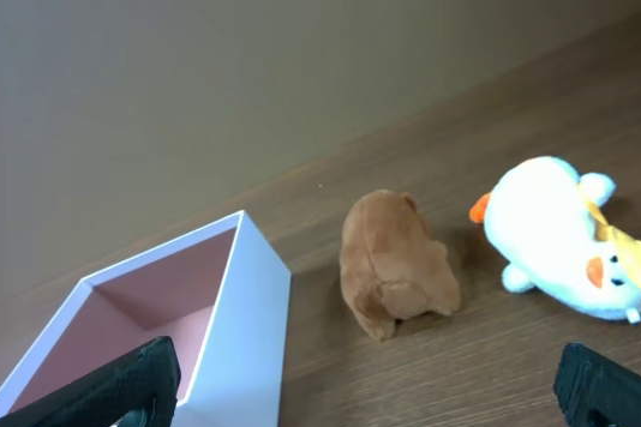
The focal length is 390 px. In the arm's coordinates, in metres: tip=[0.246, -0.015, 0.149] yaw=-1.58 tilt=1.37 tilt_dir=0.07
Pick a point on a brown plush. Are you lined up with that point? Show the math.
Brown plush: pixel (393, 264)
Going straight down, the gripper lands: below the picture
Offset right in the picture ~ -0.025 m
Offset up in the picture ~ 0.134 m
Picture right, in the arm's axes = (cos(yaw), sin(yaw)) = (cos(-1.58), sin(-1.58)) = (-0.009, -1.000)
Picture up, in the arm's axes = (-sin(yaw), cos(yaw)) = (1.000, -0.009)
Move = offset right * picture right + offset up * picture up = -0.025 * (-0.009, -1.000) + 0.134 * (1.000, -0.009) = (0.134, 0.024) m
New position = tip + move = (0.246, -0.015) + (0.134, 0.024) = (0.380, 0.009) m
Length of the move = sqrt(0.134**2 + 0.024**2) = 0.136 m
Lined up (within 0.02 m)? 0.136 >= 0.02, so no
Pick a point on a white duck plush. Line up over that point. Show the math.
White duck plush: pixel (576, 254)
Going straight down, the gripper lands: below the picture
Offset right in the picture ~ 0.086 m
Offset up in the picture ~ 0.122 m
Picture right, in the arm's axes = (cos(yaw), sin(yaw)) = (cos(-1.58), sin(-1.58)) = (-0.009, -1.000)
Picture up, in the arm's axes = (-sin(yaw), cos(yaw)) = (1.000, -0.009)
Move = offset right * picture right + offset up * picture up = 0.086 * (-0.009, -1.000) + 0.122 * (1.000, -0.009) = (0.121, -0.087) m
New position = tip + move = (0.246, -0.015) + (0.121, -0.087) = (0.367, -0.102) m
Length of the move = sqrt(0.121**2 + (-0.087)**2) = 0.149 m
Lined up already (within 0.02 m)? 0.149 >= 0.02, so no
